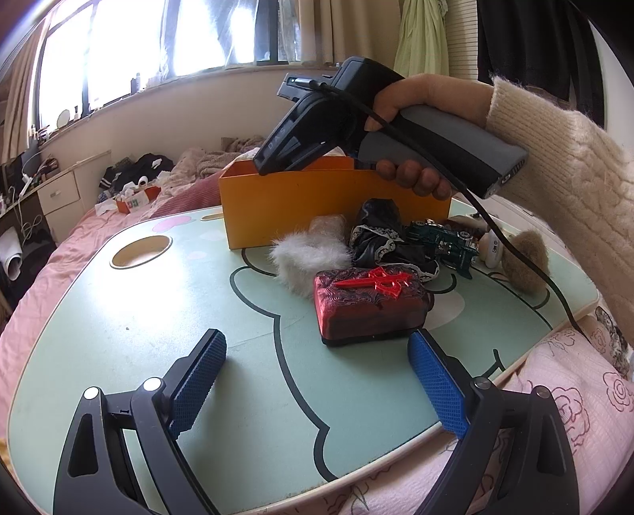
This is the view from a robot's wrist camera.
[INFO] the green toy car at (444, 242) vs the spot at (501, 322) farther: green toy car at (444, 242)
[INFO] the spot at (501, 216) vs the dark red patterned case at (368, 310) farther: spot at (501, 216)
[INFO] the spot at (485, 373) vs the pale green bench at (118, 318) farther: pale green bench at (118, 318)
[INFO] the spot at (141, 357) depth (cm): 10.2
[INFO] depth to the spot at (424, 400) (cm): 8.8
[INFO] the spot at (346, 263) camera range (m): 0.145
